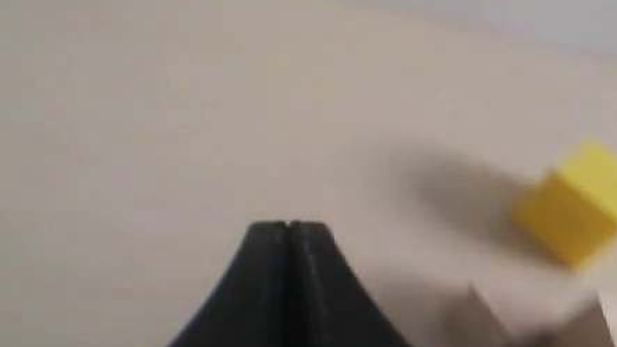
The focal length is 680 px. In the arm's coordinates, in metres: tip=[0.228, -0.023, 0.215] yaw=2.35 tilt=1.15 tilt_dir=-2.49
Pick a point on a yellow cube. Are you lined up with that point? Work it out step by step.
Yellow cube: at (591, 197)
Going straight down, the gripper lands: below the picture
Gap right in the picture ~ 0.254 m
Gap up in the picture ~ 0.197 m
Picture right, in the arm's axes = (cos(yaw), sin(yaw)) = (cos(2.35), sin(2.35)) = (-0.703, 0.711)
Picture up, in the arm's axes = (-sin(yaw), cos(yaw)) = (-0.711, -0.703)
Move = gap right * picture right + gap up * picture up = 0.254 * (-0.703, 0.711) + 0.197 * (-0.711, -0.703) = (-0.319, 0.042) m
Target = tip + move = (0.228, -0.023) + (-0.319, 0.042) = (-0.091, 0.019) m
Length of the move = sqrt((-0.319)**2 + 0.042**2) = 0.322 m
Lined up (within 0.02 m)? 0.322 >= 0.02, so no
